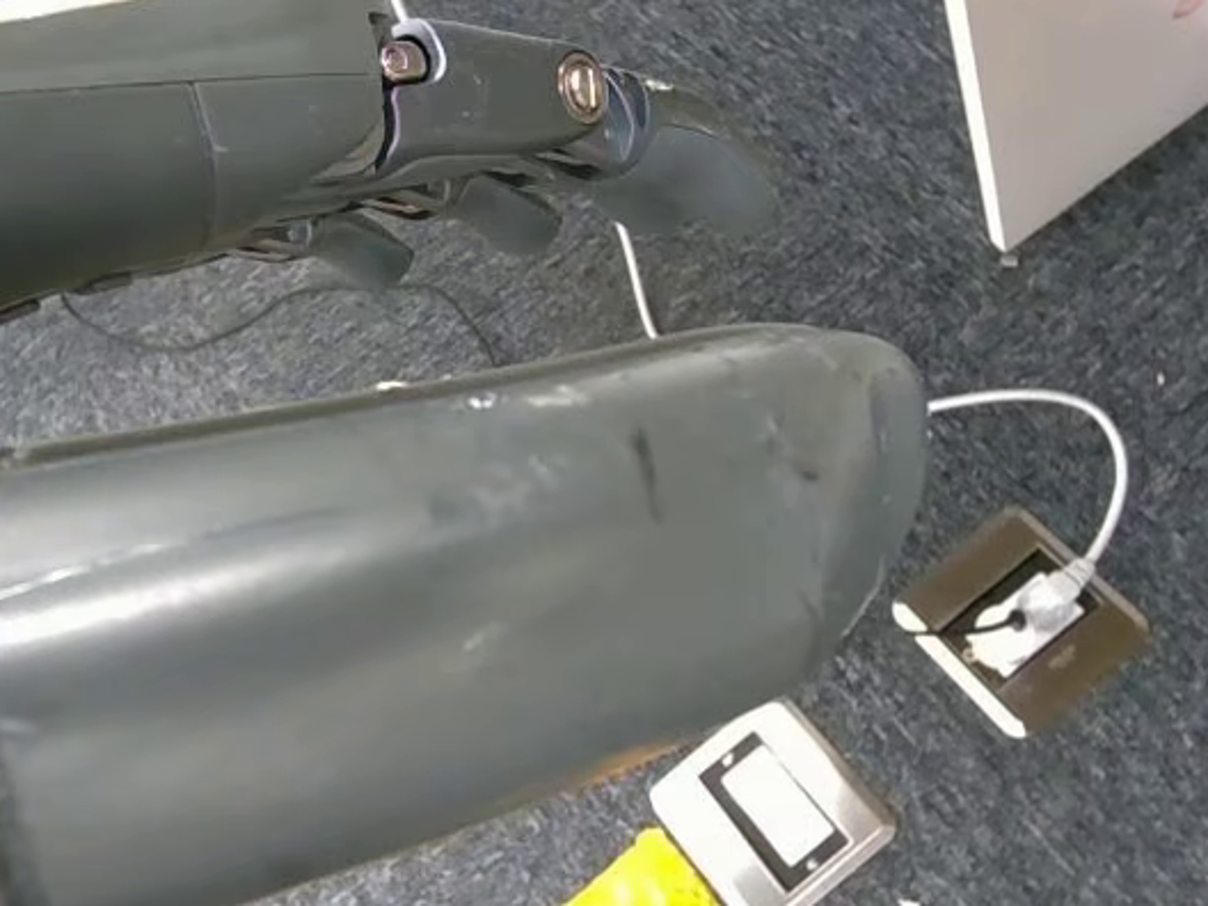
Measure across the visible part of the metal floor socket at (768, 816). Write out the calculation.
Actual size ≈ 12.2 cm
Opposite edges: (700, 873), (841, 756)
Apparent size = √((841 - 700)² + (873 - 756)²) = 183 px
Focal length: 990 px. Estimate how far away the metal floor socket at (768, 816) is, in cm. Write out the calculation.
Distance = focal length × actual size / apparent size = 990 × 12.2 / 183 = 66.0 cm
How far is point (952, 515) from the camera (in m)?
0.702
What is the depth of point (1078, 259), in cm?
76.2
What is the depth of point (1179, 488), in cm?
67.1
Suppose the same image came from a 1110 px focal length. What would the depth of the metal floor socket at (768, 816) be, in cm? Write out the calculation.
Distance = focal length × actual size / apparent size = 1110 × 12.2 / 183 = 74.0 cm
